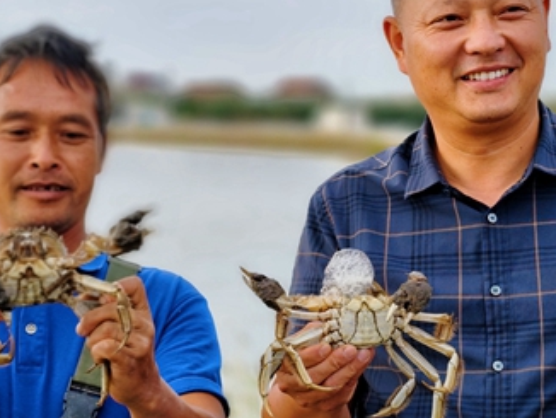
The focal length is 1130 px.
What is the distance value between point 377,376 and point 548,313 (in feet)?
1.84

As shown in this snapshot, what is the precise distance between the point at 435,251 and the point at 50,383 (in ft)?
4.02

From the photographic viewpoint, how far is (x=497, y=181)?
351 centimetres

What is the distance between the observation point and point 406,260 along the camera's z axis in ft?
11.4

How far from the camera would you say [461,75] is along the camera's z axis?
336cm

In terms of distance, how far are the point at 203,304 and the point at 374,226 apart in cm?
60

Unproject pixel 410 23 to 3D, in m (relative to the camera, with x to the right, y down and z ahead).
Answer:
(0.41, -0.57, 3.49)

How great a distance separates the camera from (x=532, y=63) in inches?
133

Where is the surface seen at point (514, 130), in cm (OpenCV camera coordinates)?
(73, -24, 347)

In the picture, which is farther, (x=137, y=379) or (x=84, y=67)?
(x=84, y=67)

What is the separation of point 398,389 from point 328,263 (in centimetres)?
45

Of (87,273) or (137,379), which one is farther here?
(87,273)

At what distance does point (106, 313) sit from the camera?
303 centimetres

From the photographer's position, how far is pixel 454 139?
3.50 metres

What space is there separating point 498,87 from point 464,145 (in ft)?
0.81

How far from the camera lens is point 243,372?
8452mm

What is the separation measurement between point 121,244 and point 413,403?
3.24 ft

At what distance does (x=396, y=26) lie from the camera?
3636mm

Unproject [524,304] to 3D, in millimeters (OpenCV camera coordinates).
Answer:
(731, 283, 3347)

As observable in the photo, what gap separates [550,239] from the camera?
3.40 m
